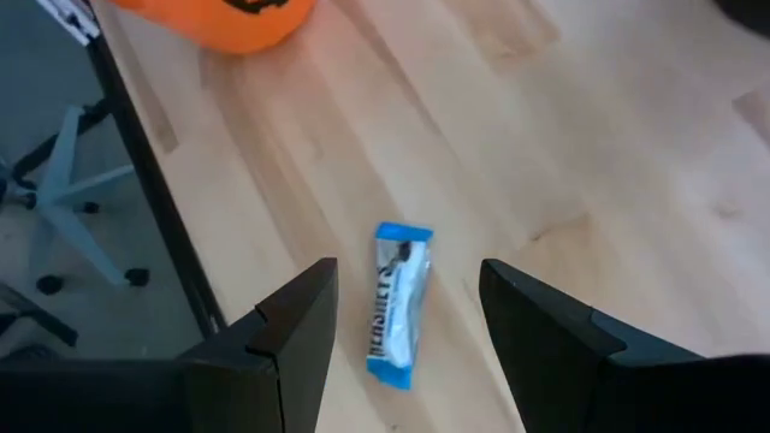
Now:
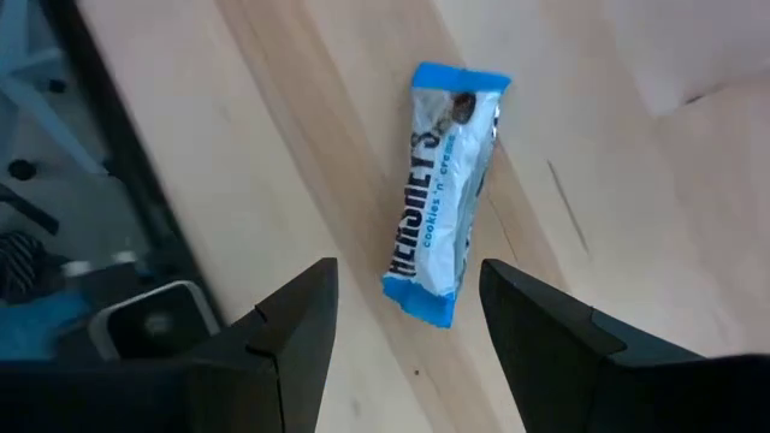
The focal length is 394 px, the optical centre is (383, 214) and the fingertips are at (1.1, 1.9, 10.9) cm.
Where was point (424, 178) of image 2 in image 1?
[384, 295]
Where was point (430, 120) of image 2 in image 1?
[386, 259]
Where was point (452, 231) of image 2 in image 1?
[404, 326]
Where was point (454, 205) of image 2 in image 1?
[403, 310]
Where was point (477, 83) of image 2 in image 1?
[413, 235]
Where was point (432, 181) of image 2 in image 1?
[389, 296]
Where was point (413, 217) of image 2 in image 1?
[380, 318]
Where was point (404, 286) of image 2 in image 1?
[379, 364]
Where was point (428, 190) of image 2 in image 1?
[388, 302]
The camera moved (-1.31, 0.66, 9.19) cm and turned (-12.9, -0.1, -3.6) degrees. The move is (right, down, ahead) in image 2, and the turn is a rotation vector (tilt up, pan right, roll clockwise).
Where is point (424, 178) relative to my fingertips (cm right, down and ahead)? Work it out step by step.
In image 1: (384, 295)
Lens distortion: small
Corrected for the turn = (384, 295) rotated by (12.9, 0.1, 3.6) degrees = (382, 205)
Parallax in x = 382 - 424 = -42 px
Pixels from centre = 382 - 383 = -1 px
Depth = (focal length * move right - pixels from centre * move ahead) / parallax = (394 * (-1.31) - (-1) * 9.19) / (-42) = (-516.14 - (-9.19)) / (-42) = -506.95 / (-42) = 12.1 cm
Right of the camera = (x - centre x) * depth / focal length = (424 - 383) * 12.1 / 394 = 1.3 cm
Down from the camera = (y - centre y) * depth / focal length = (178 - 214) * 12.1 / 394 = -1.1 cm
From the fingertips = (right, down, depth) - fingertips = (1.3, -1.1, 12.1) - (1.1, 1.9, 10.9) = (0.2, -3.0, 1.2) cm
Between the fingers? no
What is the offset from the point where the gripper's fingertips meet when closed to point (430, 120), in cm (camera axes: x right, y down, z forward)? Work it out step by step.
In image 1: (386, 259)
Lens distortion: small
Corrected for the turn = (386, 259) rotated by (12.9, 0.1, 3.6) degrees = (387, 170)
Parallax in y = 170 - 120 = 50 px
Pixels from centre = 170 - 214 = -44 px
Depth = (focal length * move down - pixels from centre * move ahead) / parallax = (394 * 0.66 - (-44) * 9.19) / 50 = (260.04 - (-404.36)) / 50 = 664.4 / 50 = 13.3 cm
Right of the camera = (x - centre x) * depth / focal length = (430 - 383) * 13.3 / 394 = 1.6 cm
Down from the camera = (y - centre y) * depth / focal length = (120 - 214) * 13.3 / 394 = -3.2 cm
From the fingertips = (right, down, depth) - fingertips = (1.6, -3.2, 13.3) - (1.1, 1.9, 10.9) = (0.5, -5.1, 2.4) cm
Between the fingers? no
